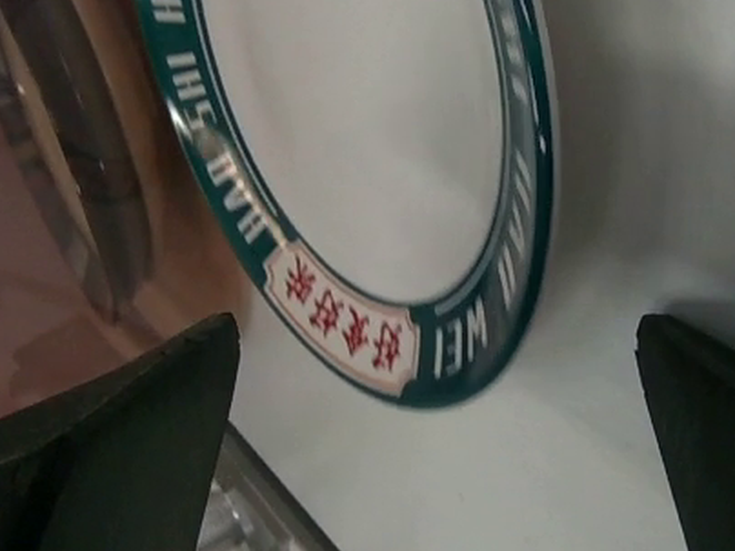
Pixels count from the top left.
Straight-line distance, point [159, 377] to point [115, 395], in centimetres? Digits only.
1.0
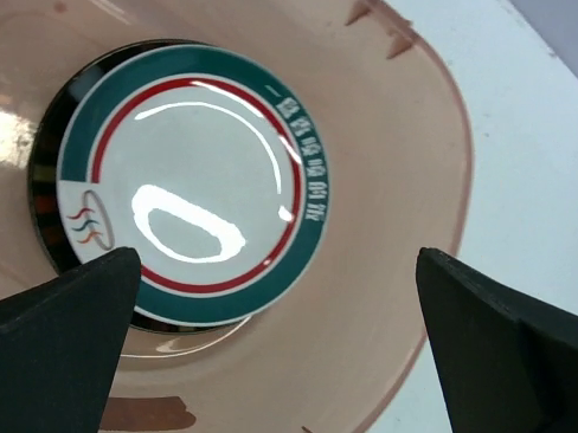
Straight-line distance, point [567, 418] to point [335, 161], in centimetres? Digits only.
41.0
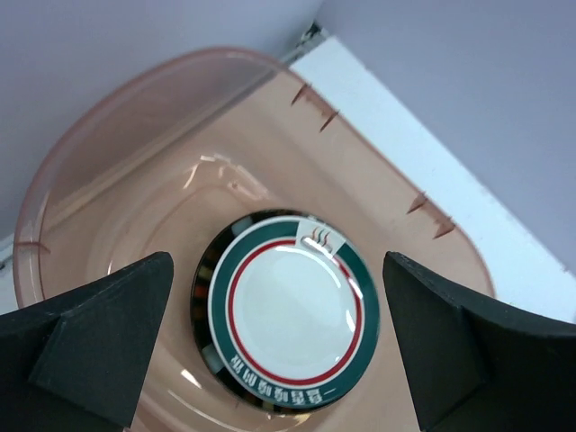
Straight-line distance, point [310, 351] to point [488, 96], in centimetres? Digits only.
50.9
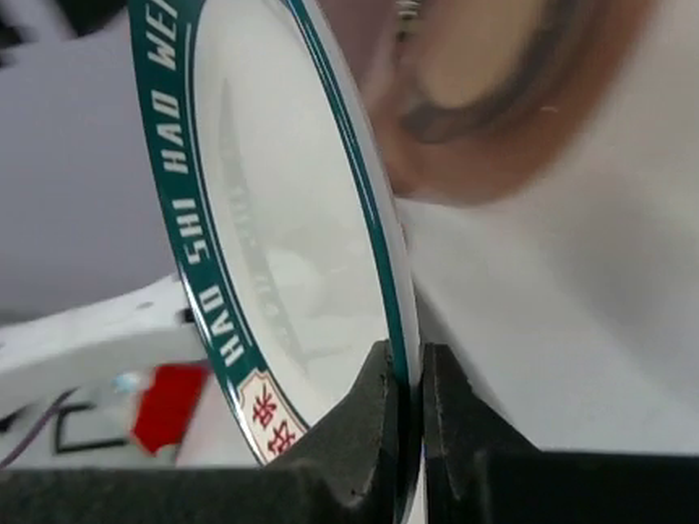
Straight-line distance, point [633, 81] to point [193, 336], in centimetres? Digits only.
37.3
